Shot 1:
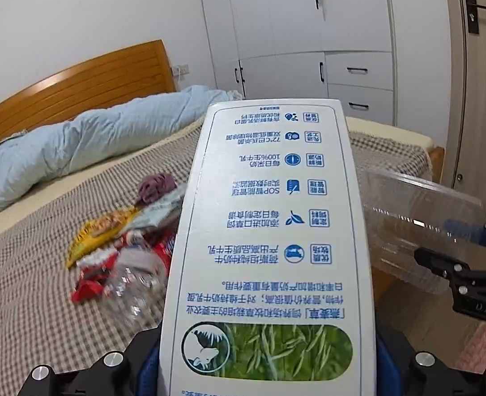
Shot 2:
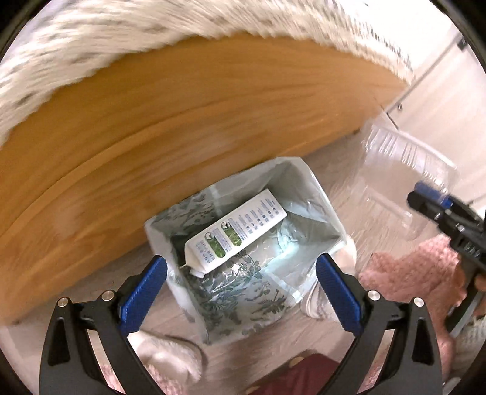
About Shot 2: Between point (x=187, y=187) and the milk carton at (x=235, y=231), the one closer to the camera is point (x=187, y=187).
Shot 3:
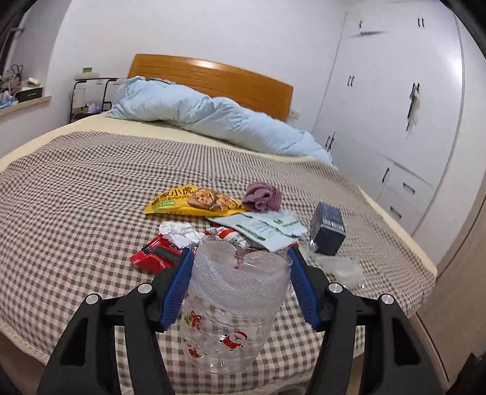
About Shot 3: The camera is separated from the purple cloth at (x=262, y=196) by thirty-five centimetres.
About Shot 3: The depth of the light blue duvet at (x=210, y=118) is ninety-three centimetres.
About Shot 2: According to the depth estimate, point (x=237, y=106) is fourteen centimetres from the camera.
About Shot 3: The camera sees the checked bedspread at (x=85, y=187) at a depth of thirty-two centimetres.
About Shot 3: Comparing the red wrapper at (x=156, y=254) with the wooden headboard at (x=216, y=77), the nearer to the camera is the red wrapper.
